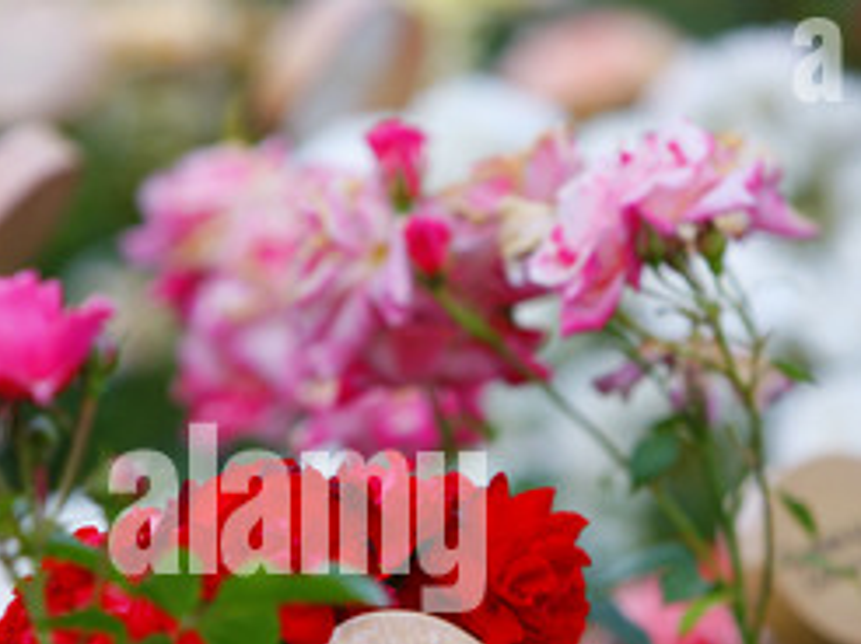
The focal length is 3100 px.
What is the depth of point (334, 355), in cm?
99.4
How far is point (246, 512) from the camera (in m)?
0.770
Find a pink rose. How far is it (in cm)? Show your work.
Position in the image: (645, 208)
Edges: (530, 274), (764, 162)
Size in pixels = √((764 - 530)² + (274 - 162)²) = 259 px
Physical size ≈ 7.5 cm
Depth = focal length × physical size / size in pixels = 3100 × 7.5 / 259 = 89.8 cm
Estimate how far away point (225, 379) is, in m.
1.242
